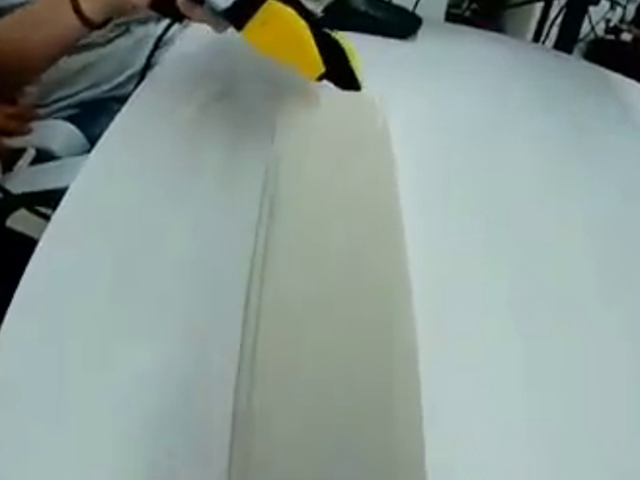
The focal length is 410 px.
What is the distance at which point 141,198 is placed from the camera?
204mm

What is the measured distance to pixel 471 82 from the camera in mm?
309

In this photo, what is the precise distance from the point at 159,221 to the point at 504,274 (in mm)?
167

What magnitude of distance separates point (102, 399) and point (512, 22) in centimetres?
218.0

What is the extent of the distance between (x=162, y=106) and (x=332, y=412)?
243 millimetres

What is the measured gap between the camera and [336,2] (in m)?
0.36

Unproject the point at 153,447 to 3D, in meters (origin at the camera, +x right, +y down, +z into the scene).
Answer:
(-0.060, 0.070, 0.122)

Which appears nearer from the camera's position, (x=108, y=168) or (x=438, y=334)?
(x=438, y=334)

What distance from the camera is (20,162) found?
16.32 inches

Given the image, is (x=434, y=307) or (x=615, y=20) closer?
(x=434, y=307)

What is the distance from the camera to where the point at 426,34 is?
380 mm

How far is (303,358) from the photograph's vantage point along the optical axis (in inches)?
4.68

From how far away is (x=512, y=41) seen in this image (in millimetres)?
406

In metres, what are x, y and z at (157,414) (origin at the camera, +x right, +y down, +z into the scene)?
(-0.060, 0.061, 0.130)

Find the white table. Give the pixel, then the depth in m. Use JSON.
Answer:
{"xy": [607, 332], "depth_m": 0.159}

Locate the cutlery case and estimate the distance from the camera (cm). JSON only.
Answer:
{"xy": [322, 381], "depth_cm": 11.4}

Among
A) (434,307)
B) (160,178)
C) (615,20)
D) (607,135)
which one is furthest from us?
(615,20)

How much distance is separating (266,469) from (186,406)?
0.162 feet

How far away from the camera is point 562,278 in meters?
0.18
